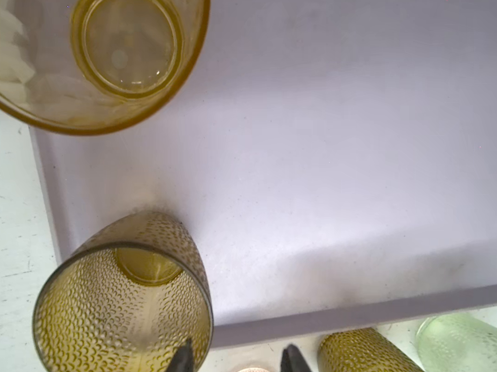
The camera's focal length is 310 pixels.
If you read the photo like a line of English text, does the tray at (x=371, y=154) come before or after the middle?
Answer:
after
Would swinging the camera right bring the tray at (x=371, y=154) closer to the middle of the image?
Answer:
yes
